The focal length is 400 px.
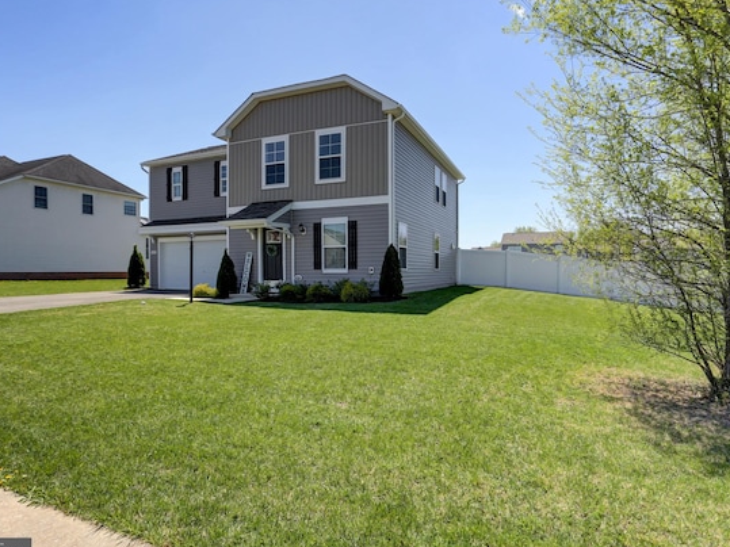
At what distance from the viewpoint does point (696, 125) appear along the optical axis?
372 centimetres

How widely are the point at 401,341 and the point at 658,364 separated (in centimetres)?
357

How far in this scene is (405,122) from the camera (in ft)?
42.8

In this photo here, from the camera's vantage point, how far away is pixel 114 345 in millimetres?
5803

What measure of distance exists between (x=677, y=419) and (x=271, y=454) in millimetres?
3469

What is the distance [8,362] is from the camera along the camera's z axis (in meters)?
4.84

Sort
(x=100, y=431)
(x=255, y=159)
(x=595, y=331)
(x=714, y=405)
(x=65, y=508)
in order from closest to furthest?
1. (x=65, y=508)
2. (x=100, y=431)
3. (x=714, y=405)
4. (x=595, y=331)
5. (x=255, y=159)

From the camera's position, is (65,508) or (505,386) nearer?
(65,508)

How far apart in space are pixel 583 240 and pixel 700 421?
1.93 metres

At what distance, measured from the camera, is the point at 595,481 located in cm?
234

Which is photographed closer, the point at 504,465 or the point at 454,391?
the point at 504,465

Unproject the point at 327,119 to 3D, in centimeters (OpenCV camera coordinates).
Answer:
(-124, -504, 1320)

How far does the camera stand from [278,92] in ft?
44.6

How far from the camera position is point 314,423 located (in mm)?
3160

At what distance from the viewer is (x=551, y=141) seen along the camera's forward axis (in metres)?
4.43

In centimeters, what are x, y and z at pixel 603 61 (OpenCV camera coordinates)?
(247, -219, 413)

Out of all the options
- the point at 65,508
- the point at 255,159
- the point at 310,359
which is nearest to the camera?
the point at 65,508

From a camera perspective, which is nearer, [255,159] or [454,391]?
[454,391]

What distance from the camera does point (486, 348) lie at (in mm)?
5901

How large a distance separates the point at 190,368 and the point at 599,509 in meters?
4.18

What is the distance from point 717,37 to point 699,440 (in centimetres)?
344

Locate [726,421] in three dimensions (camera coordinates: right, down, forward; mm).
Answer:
(3111, 1276, 3368)

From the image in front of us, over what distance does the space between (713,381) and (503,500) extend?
3256 mm
